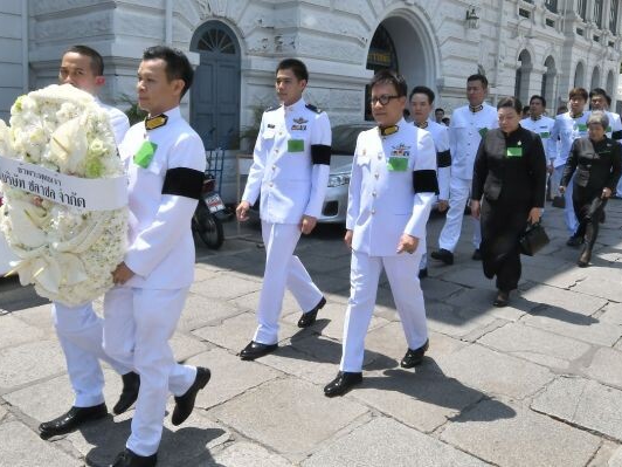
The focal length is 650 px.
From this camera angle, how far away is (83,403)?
10.8 ft

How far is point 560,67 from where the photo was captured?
23.5 meters

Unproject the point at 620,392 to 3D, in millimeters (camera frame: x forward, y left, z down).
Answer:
(3951, -1877, 965)

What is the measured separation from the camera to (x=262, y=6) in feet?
36.3

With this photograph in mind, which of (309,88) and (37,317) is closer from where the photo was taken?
(37,317)

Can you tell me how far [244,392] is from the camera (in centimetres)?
379

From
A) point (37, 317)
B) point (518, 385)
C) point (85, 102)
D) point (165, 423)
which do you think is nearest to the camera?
point (85, 102)

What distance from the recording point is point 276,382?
13.0 feet

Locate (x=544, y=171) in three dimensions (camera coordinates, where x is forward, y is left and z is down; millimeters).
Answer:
(5577, -2000, -531)

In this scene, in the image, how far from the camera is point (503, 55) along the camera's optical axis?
61.3 feet

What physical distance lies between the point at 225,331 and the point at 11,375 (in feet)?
4.88

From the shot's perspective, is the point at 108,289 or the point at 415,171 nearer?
the point at 108,289

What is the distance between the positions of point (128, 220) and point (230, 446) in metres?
1.23

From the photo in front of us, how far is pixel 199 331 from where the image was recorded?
4826mm

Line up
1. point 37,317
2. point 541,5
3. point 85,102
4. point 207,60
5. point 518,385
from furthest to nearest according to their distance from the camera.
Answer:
point 541,5, point 207,60, point 37,317, point 518,385, point 85,102

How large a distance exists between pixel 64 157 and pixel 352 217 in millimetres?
1974

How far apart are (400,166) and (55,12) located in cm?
817

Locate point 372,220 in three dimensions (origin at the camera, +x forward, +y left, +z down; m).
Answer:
(3.91, -0.37, -0.08)

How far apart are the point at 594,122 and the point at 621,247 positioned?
194 cm

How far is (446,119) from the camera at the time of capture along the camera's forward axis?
14.0m

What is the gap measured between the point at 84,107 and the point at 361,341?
2.10 metres

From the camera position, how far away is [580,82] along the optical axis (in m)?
25.5

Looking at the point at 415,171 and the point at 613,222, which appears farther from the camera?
the point at 613,222
